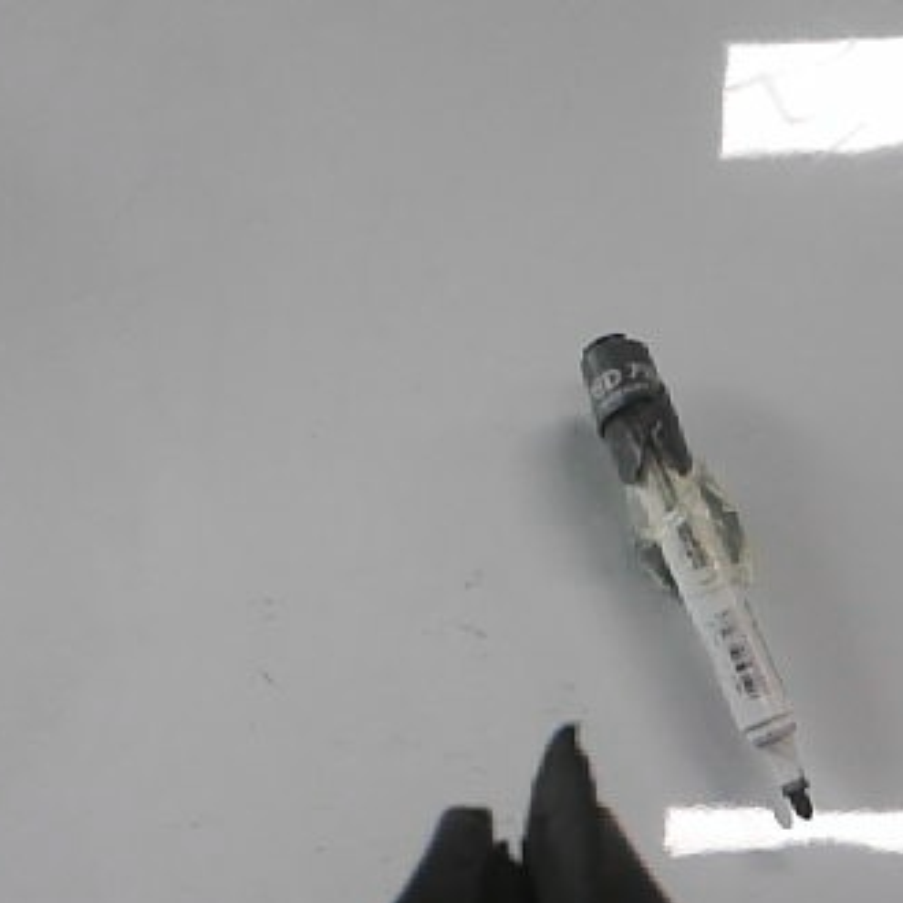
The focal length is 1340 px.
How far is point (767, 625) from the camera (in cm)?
36.2
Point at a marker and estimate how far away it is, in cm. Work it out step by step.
Position in the image: (685, 521)
Edges: (587, 348), (796, 733)
Span in pixels = √((796 - 587)² + (733 - 348)²) = 438 px
Physical span ≈ 11.4 cm
Depth = focal length · physical span / span in pixels = 1340 · 11.4 / 438 = 34.9 cm
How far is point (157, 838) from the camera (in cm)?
35.5
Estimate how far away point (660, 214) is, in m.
0.396
